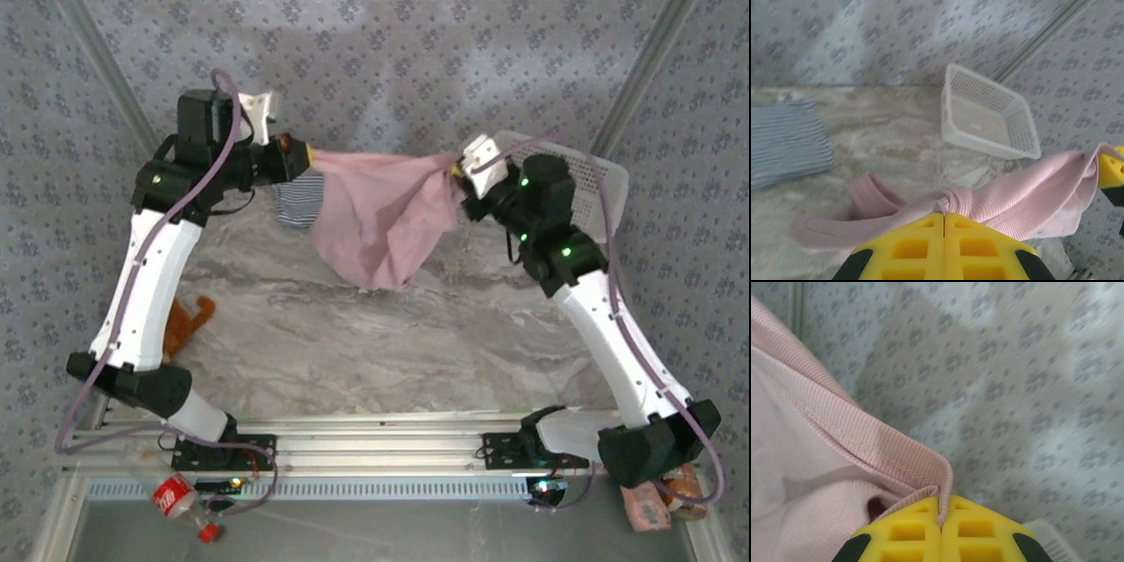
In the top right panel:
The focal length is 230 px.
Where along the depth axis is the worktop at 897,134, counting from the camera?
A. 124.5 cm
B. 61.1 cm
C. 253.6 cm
B
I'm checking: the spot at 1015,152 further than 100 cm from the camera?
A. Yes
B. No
B
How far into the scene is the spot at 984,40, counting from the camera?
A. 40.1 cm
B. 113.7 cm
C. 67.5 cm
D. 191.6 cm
C
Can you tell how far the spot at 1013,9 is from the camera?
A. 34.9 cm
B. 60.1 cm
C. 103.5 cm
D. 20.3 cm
B
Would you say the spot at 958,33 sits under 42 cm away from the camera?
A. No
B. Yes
A
